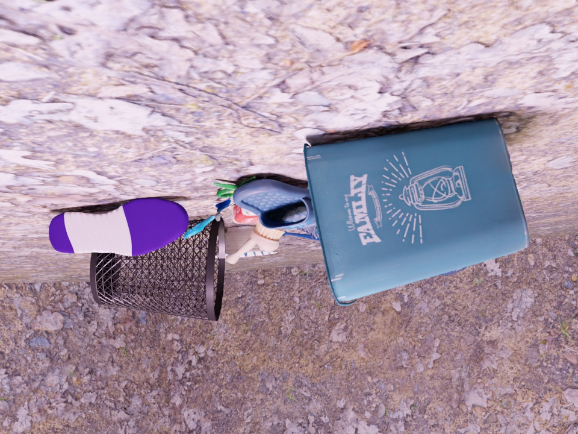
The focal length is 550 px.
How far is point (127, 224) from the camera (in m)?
0.910
